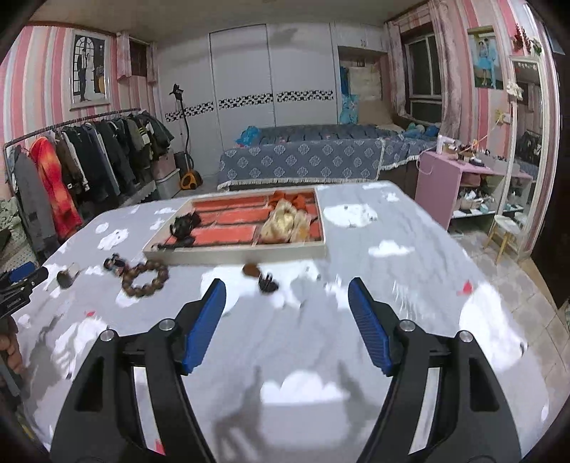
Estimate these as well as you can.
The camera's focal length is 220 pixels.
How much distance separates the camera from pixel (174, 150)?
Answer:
Estimated at 3.339 metres.
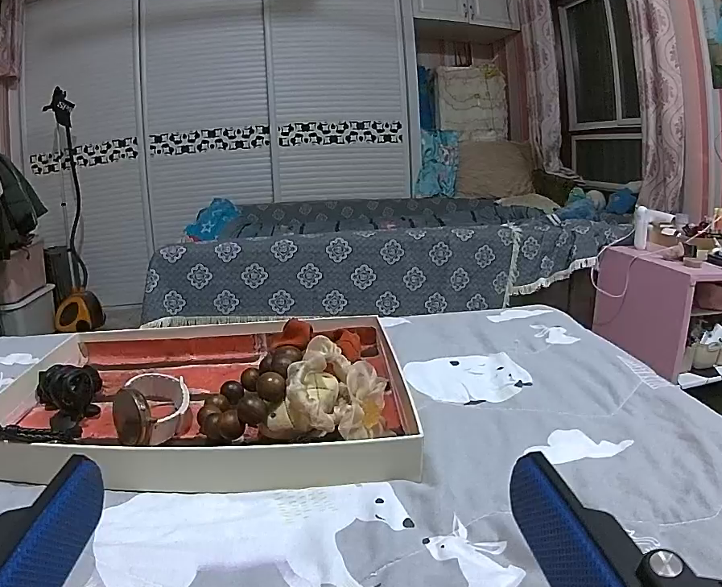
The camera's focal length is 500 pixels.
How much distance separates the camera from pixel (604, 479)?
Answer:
Estimated at 0.268 metres.
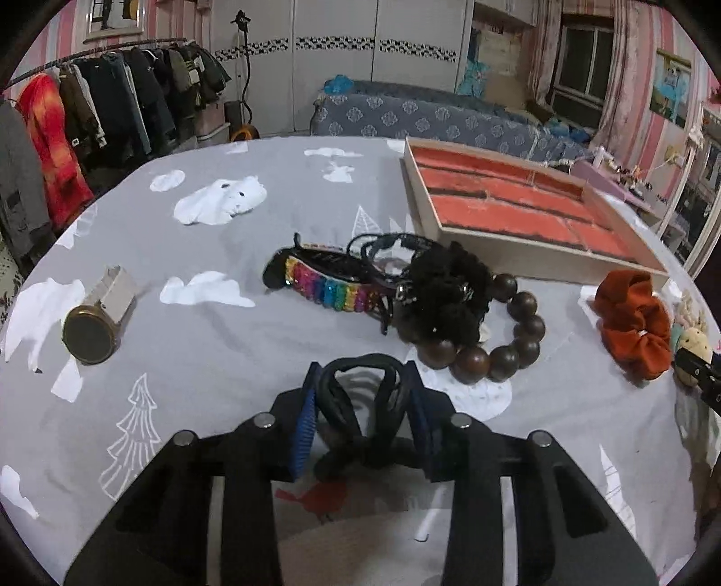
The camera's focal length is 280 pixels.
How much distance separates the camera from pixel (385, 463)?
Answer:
Estimated at 0.100 metres.
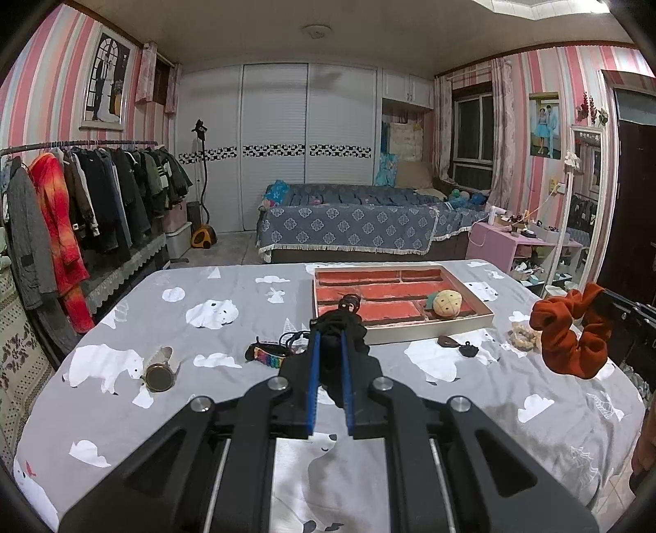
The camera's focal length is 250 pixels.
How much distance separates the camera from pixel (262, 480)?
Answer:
Estimated at 0.038 metres.
